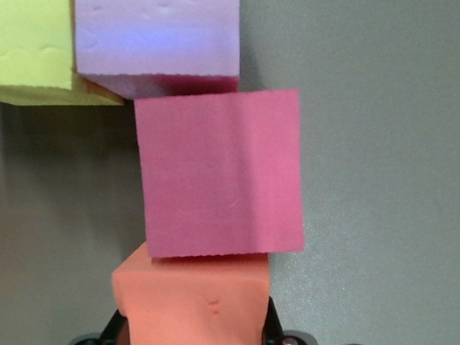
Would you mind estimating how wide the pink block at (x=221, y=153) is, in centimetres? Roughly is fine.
6 centimetres

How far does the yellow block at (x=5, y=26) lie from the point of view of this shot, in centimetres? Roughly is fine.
12 centimetres

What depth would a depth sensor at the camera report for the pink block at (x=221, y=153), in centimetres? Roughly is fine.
12 centimetres

